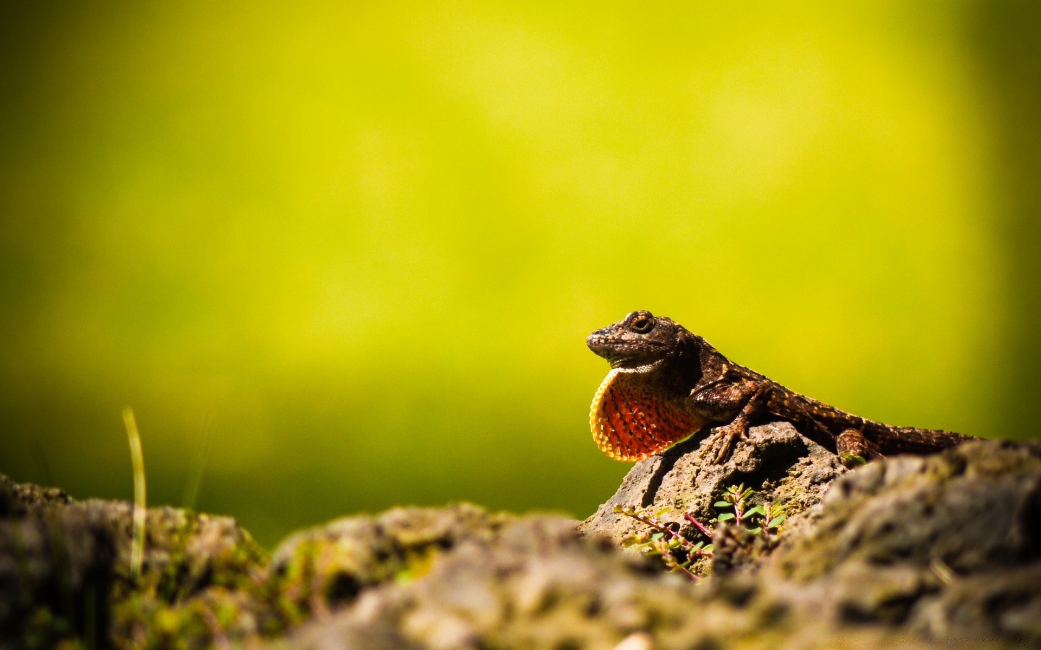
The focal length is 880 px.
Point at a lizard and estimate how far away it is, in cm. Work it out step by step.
Pixel: (717, 398)
Endpoints: (608, 377), (967, 439)
Apparent size = √((967 - 608)² + (439 - 377)²) = 364 px
Real size ≈ 7.1 cm
Depth = focal length × real size / apparent size = 880 × 7.1 / 364 = 17.2 cm
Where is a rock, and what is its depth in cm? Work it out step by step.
Pixel: (708, 482)
Endpoints: (579, 526), (835, 455)
Apparent size = √((835 - 579)² + (526 - 455)²) = 266 px
Real size ≈ 4.6 cm
Depth = focal length × real size / apparent size = 880 × 4.6 / 266 = 15.2 cm
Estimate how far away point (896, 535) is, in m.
0.090
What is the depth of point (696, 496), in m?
0.150
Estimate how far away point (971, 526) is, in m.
0.087
